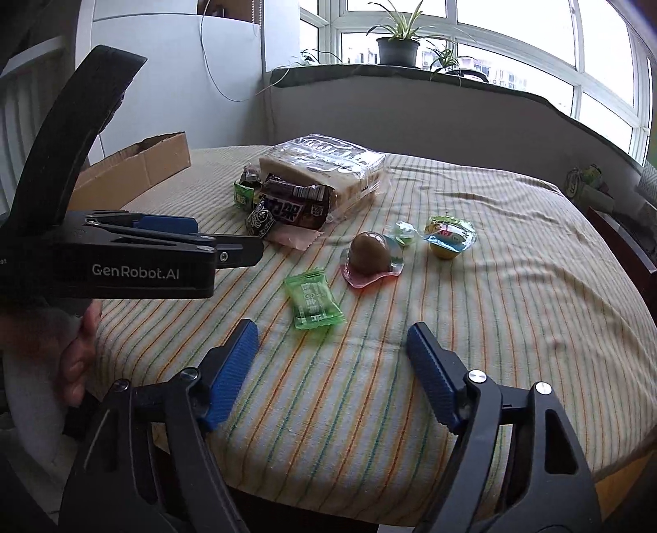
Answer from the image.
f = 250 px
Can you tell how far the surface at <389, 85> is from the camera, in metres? About 0.609 metres from the camera.
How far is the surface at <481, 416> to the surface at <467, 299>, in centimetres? I get 9.3 centimetres.
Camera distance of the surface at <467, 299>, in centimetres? 13.3 centimetres from the camera.
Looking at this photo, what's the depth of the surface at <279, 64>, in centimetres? 74.4 centimetres or so.
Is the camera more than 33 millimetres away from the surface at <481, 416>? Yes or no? yes
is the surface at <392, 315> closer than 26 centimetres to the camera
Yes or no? yes
